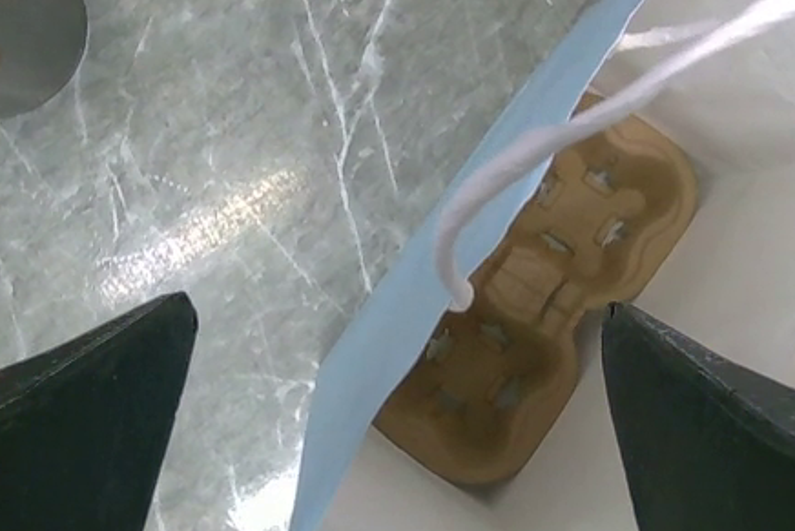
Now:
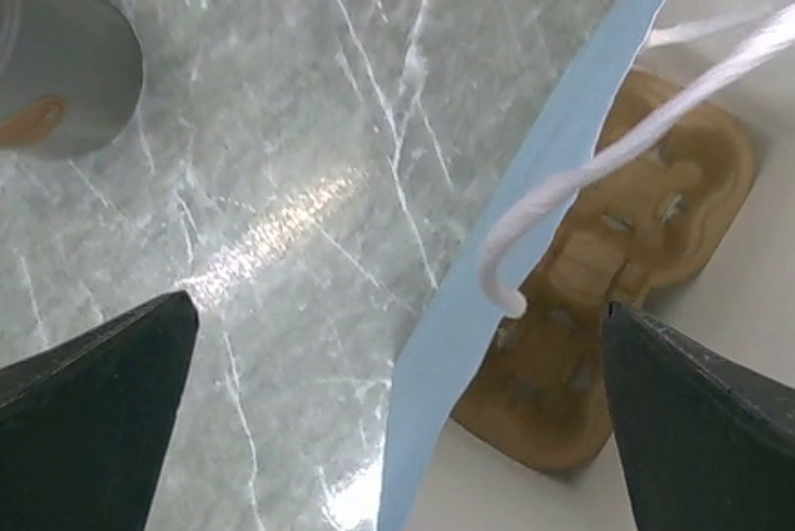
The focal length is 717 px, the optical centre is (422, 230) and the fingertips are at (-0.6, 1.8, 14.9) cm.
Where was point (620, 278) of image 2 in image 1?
[556, 297]
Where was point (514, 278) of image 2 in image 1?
[467, 263]
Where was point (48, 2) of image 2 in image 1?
out of view
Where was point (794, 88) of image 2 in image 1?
[741, 124]
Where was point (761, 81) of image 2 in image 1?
[711, 113]
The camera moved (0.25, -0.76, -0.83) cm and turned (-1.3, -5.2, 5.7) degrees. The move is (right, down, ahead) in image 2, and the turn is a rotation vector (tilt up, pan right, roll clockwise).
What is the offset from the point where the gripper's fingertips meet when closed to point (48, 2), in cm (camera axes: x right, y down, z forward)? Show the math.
Same point in image 1: out of view, so can't triangulate
Depth by eye: about 31.8 cm
Right of the camera: about -16.8 cm
Down from the camera: about -10.2 cm
From the fingertips = (right, down, depth) - fingertips = (-16.8, -10.2, 31.8) - (-0.6, 1.8, 14.9) = (-16.2, -12.0, 16.9) cm
Is that point where the fingertips would close? no
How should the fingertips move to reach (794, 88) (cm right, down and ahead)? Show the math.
Same point in image 1: (741, 124)
Lens distortion: small
Corrected for the turn = (741, 124) rotated by (1.3, 5.2, -5.7) degrees = (810, 66)
Disparity in y = 66 - 88 = -22 px
Pixels from centre = 66 - 230 = -164 px
Depth = (focal length * move down - pixels from centre * move ahead) / disparity = (717 * (-0.76) - (-164) * (-0.83)) / (-22) = (-544.92 - 136.12) / (-22) = -681.04 / (-22) = 31.0 cm
Right of the camera: about 16.3 cm
Down from the camera: about -6.2 cm
From the fingertips = (right, down, depth) - fingertips = (16.3, -6.2, 31.0) - (-0.6, 1.8, 14.9) = (16.9, -8.0, 16.1) cm
Is that point where the fingertips would close? no
